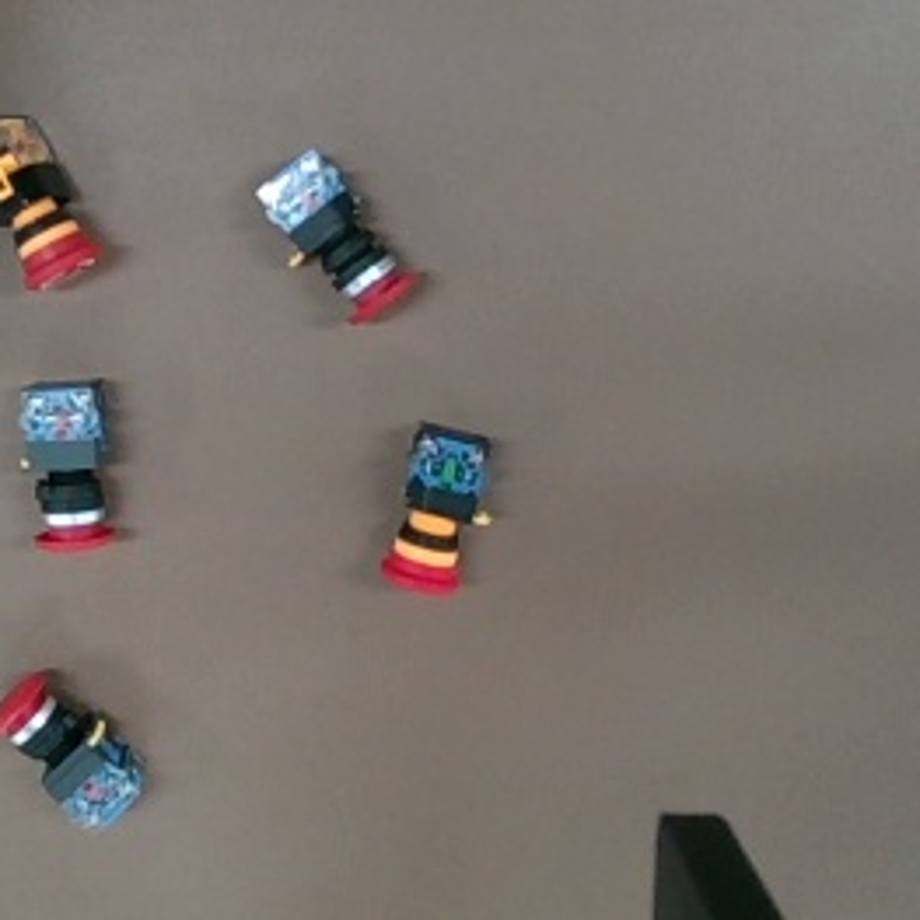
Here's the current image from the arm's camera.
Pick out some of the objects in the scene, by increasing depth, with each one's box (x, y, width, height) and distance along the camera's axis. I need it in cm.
small toy figure: [255, 150, 165, 175]; 61.0 cm
small toy figure: [381, 423, 109, 172]; 62.7 cm
small toy figure: [17, 381, 98, 172]; 63.7 cm

